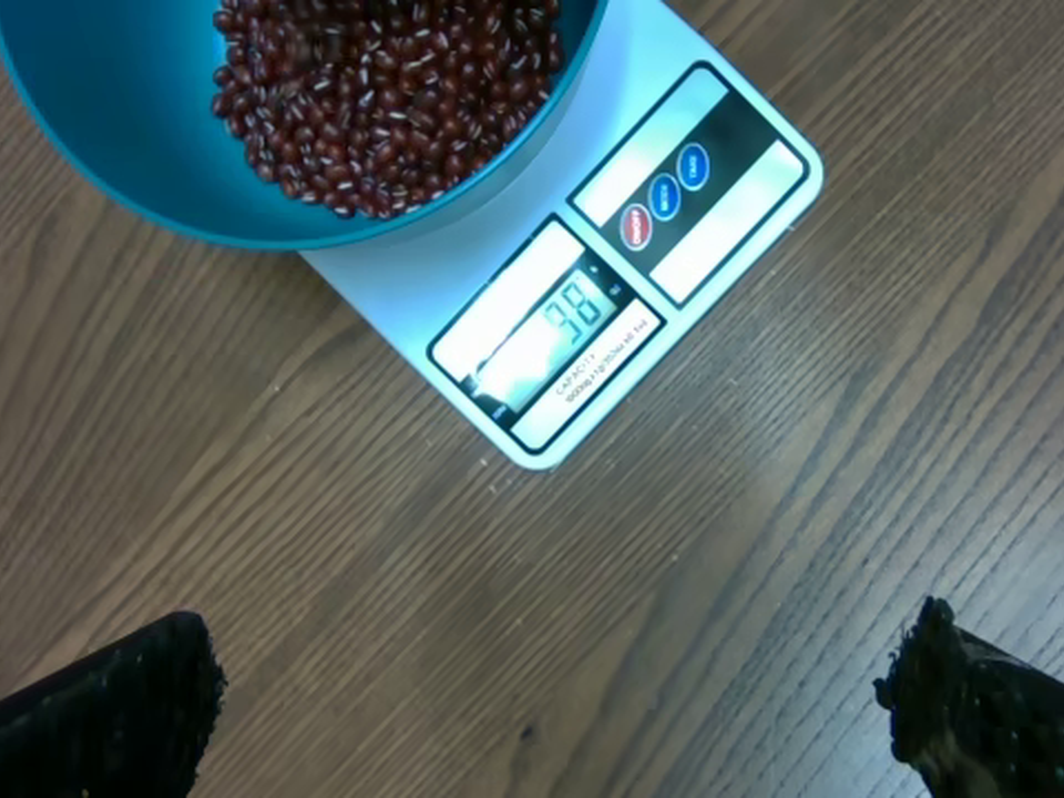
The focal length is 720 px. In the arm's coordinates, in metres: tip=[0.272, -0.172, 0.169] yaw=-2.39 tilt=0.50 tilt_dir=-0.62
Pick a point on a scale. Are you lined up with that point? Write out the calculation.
Scale: pixel (601, 300)
Spot straight below the gripper: (617, 506)
Gap right in the picture ~ -0.005 m
Gap up in the picture ~ 0.074 m
Picture right, in the arm's axes = (cos(yaw), sin(yaw)) = (cos(-2.39), sin(-2.39)) = (-0.731, -0.683)
Picture up, in the arm's axes = (-sin(yaw), cos(yaw)) = (0.683, -0.731)
Move = gap right * picture right + gap up * picture up = -0.005 * (-0.731, -0.683) + 0.074 * (0.683, -0.731) = (0.054, -0.051) m
New position = tip + move = (0.272, -0.172) + (0.054, -0.051) = (0.326, -0.223) m
Distance to move = sqrt(0.054**2 + (-0.051)**2) = 0.074 m
Lined up (within 0.02 m)? 0.074 >= 0.02, so no
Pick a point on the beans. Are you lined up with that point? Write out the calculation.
Beans: pixel (380, 100)
Spot straight below the gripper: (617, 506)
Gap right in the picture ~ -0.072 m
Gap up in the picture ~ 0.132 m
Picture right, in the arm's axes = (cos(yaw), sin(yaw)) = (cos(-2.39), sin(-2.39)) = (-0.731, -0.683)
Picture up, in the arm's axes = (-sin(yaw), cos(yaw)) = (0.683, -0.731)
Move = gap right * picture right + gap up * picture up = -0.072 * (-0.731, -0.683) + 0.132 * (0.683, -0.731) = (0.143, -0.047) m
New position = tip + move = (0.272, -0.172) + (0.143, -0.047) = (0.415, -0.219) m
Distance to move = sqrt(0.143**2 + (-0.047)**2) = 0.151 m
Lined up (within 0.02 m)? 0.151 >= 0.02, so no
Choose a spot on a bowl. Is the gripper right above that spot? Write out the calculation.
Bowl: pixel (105, 180)
Spot straight below the gripper: (617, 506)
Gap right in the picture ~ -0.125 m
Gap up in the picture ~ 0.091 m
Picture right, in the arm's axes = (cos(yaw), sin(yaw)) = (cos(-2.39), sin(-2.39)) = (-0.731, -0.683)
Picture up, in the arm's axes = (-sin(yaw), cos(yaw)) = (0.683, -0.731)
Move = gap right * picture right + gap up * picture up = -0.125 * (-0.731, -0.683) + 0.091 * (0.683, -0.731) = (0.154, 0.019) m
New position = tip + move = (0.272, -0.172) + (0.154, 0.019) = (0.426, -0.153) m
Distance to move = sqrt(0.154**2 + 0.019**2) = 0.155 m
Lined up (within 0.02 m)? 0.155 >= 0.02, so no
